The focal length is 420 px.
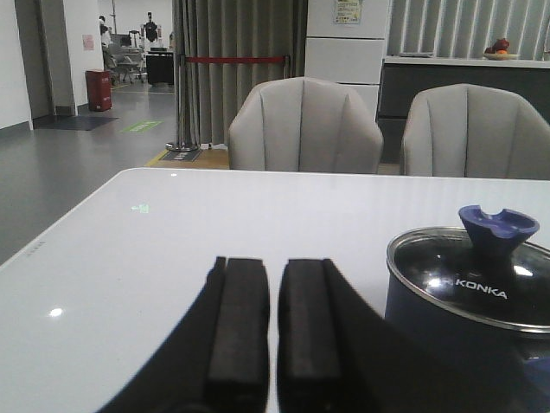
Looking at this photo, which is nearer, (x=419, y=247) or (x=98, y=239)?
(x=419, y=247)

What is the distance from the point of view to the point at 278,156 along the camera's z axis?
137.7 cm

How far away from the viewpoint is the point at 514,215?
36.6 cm

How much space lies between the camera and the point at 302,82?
4.532 ft

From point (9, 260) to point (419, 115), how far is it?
1142 millimetres

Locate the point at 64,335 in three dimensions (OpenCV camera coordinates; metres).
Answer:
(-0.199, 0.121, 0.410)

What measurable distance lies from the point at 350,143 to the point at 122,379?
1.080m

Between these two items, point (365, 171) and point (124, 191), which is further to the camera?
point (365, 171)

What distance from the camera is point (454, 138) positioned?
134.3 centimetres

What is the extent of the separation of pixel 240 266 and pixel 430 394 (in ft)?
0.186

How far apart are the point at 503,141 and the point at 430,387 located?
144.8cm

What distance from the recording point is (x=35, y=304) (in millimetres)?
455

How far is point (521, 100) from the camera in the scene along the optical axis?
1.308 meters

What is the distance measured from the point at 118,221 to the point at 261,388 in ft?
2.070

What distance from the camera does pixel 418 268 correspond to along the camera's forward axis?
1.206ft

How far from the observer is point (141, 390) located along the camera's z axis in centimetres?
6.4

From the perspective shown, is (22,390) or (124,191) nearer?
(22,390)

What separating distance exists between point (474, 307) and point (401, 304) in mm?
61

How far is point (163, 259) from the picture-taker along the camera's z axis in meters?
0.552

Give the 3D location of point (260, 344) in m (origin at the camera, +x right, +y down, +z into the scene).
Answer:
(-0.003, 0.026, 0.082)

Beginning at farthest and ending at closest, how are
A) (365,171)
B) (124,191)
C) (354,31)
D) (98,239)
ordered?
1. (354,31)
2. (365,171)
3. (124,191)
4. (98,239)

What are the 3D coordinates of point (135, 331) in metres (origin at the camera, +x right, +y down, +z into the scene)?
(-0.135, 0.120, 0.420)

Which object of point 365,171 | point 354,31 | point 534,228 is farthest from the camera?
point 354,31
